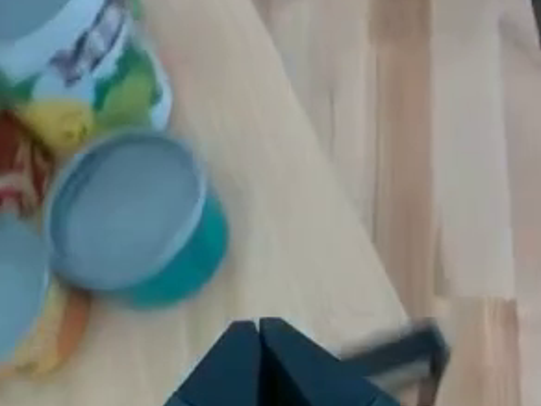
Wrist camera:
**Question:** Does the teal-sided can at (139, 223) lie beyond 0.3 m of the camera?
[a] No
[b] Yes
**Answer:** a

**Question:** quick check: the surface at (503, 167) or the surface at (206, 304) closer to cam?
[a] the surface at (503, 167)
[b] the surface at (206, 304)
**Answer:** b

**Question:** the depth at the surface at (493, 393)?
[a] 1.138 m
[b] 0.326 m
[c] 0.609 m
[d] 2.126 m
**Answer:** b

**Question:** Am I right that the surface at (245, 403) is closer to the camera than the surface at (423, 50), or not?
[a] Yes
[b] No
**Answer:** a

**Question:** Depth to the surface at (434, 212), please.
[a] 1.660 m
[b] 0.379 m
[c] 1.015 m
[d] 0.620 m
**Answer:** b

**Question:** distance camera the surface at (312, 379)
[a] 0.080 m
[b] 0.136 m
**Answer:** a

